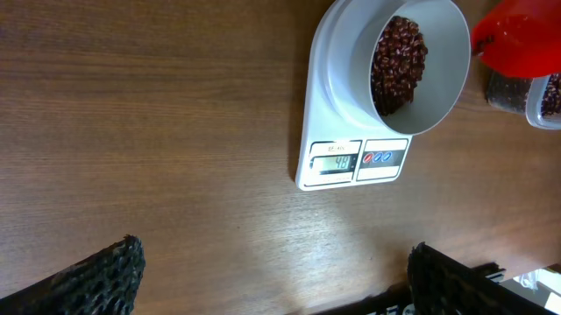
- Sideways, where's the bowl at 436,16 compared to the fingertips?
- Right: 5.7 in.
- How far forward must the end effector still travel before its fingertips draw level with the scale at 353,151?
- 9.0 in.
- Looking at the gripper, is the scale off to its left or its right?
- Right.
